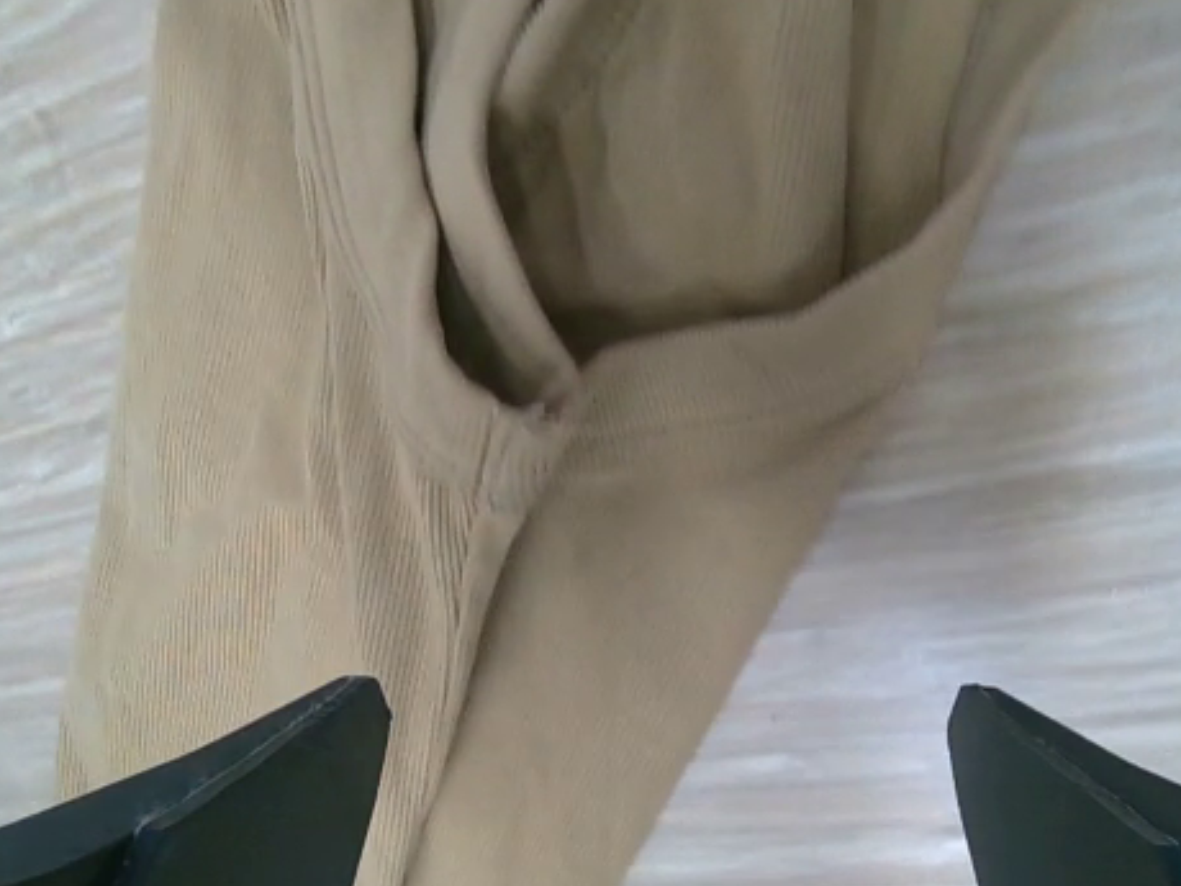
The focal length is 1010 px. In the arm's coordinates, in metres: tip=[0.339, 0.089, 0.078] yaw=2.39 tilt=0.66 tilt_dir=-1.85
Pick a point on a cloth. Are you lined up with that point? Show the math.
Cloth: at (540, 270)
Spot straight below the gripper: (768, 579)
Gap right in the image ≈ -0.043 m
Gap up in the image ≈ 0.060 m
Image right, in the arm's axes = (cos(yaw), sin(yaw)) = (cos(2.39), sin(2.39)) = (-0.731, 0.683)
Image up, in the arm's axes = (-sin(yaw), cos(yaw)) = (-0.683, -0.731)
Move = gap right × image right + gap up × image up = -0.043 × (-0.731, 0.683) + 0.060 × (-0.683, -0.731) = (-0.010, -0.073) m
Target = tip + move = (0.339, 0.089) + (-0.010, -0.073) = (0.329, 0.016) m
Length of the move = √((-0.010)² + (-0.073)²) = 0.074 m
Lined up (within 0.02 m)? 0.074 ≥ 0.02, so no
